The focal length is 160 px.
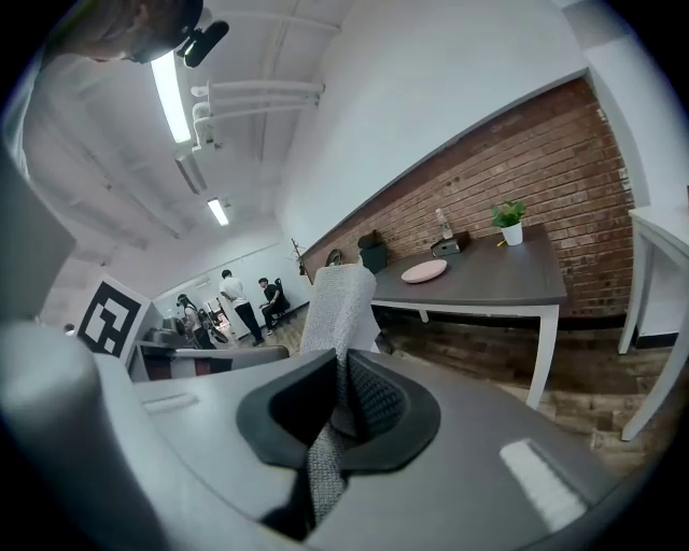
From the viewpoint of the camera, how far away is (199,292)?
140.25 inches

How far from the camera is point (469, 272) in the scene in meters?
0.59

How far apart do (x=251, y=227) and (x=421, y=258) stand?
471.6 centimetres

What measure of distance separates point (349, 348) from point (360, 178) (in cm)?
167.9

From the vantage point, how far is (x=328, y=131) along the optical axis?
4.912 ft

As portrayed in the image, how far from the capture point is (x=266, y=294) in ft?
13.02

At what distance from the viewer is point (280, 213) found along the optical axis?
4.23m

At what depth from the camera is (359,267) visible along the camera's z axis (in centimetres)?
12.1

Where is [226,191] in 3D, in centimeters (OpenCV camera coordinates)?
(-244.8, -161.3, 273.9)

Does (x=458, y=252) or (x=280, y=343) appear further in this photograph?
(x=280, y=343)

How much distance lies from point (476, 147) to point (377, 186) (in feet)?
2.78

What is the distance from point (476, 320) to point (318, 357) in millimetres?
1663

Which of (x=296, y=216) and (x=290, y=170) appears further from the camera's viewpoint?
(x=296, y=216)

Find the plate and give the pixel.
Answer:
(424, 271)

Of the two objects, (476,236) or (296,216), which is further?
(296,216)

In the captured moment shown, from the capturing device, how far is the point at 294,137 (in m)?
2.10

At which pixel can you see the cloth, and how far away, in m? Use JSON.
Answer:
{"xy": [337, 311], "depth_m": 0.113}

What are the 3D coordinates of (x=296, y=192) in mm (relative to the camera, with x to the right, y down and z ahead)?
(-901, -1437, 2808)

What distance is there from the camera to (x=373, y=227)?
181.5 cm
